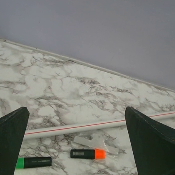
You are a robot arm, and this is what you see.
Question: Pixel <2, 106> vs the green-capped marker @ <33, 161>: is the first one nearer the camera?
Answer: No

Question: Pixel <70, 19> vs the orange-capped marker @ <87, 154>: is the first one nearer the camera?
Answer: No

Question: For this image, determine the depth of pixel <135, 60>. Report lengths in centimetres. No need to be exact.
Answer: 67cm

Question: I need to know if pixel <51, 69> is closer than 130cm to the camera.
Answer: Yes

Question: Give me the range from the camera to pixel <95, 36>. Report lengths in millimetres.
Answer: 604mm

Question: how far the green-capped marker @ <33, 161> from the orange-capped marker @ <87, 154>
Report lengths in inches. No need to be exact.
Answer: 6in

